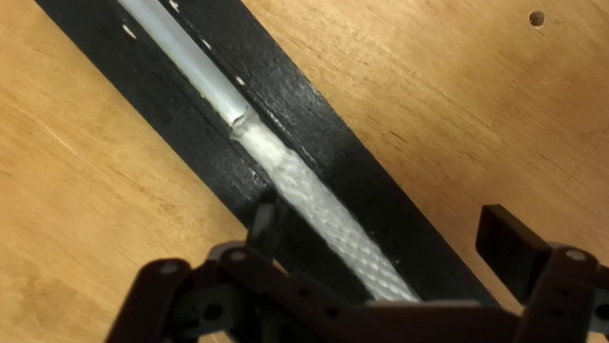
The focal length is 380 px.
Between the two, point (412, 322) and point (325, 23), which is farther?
point (325, 23)

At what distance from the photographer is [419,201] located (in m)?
0.24

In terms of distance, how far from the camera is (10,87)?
8.85 inches

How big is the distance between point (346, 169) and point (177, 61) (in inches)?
3.63

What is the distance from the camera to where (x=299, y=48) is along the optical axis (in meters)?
0.23

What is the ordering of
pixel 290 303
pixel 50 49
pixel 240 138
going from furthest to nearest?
pixel 50 49
pixel 240 138
pixel 290 303

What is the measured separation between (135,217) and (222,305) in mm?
144

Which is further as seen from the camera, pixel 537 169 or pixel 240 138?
pixel 537 169

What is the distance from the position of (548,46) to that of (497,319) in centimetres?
21.3

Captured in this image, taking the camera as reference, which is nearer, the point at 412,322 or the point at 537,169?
the point at 412,322

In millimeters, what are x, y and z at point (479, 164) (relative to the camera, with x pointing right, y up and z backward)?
(110, 4, -241)

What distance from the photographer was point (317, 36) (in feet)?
0.76

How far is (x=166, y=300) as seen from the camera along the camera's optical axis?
93mm

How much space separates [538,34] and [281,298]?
0.785 feet

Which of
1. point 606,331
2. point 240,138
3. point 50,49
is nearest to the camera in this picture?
point 606,331

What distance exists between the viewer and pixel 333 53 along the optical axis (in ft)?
0.76

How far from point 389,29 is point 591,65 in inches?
5.12

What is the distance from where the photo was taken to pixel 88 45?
0.17 meters

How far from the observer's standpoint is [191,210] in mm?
235

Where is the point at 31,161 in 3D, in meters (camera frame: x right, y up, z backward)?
(-0.162, 0.006, -0.228)

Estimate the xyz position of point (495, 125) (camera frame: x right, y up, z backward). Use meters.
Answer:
(0.120, 0.029, -0.240)

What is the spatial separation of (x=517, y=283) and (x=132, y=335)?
12.1 cm

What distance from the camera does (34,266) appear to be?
23.3cm
